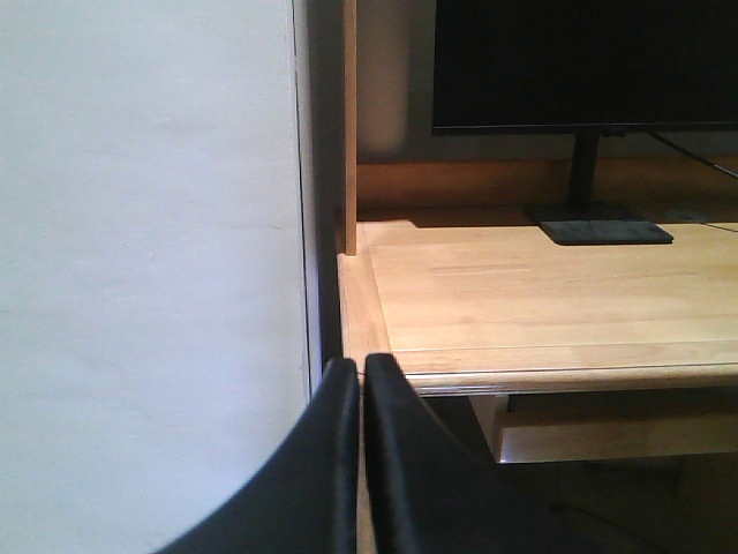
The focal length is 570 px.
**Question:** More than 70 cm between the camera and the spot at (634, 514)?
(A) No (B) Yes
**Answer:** B

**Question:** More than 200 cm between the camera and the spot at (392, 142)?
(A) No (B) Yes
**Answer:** A

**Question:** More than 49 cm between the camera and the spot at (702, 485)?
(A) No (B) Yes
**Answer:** B

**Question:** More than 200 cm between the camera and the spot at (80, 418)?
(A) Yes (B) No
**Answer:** B

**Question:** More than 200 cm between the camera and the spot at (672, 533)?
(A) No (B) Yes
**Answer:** A

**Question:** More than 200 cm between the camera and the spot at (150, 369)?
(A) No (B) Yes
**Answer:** A

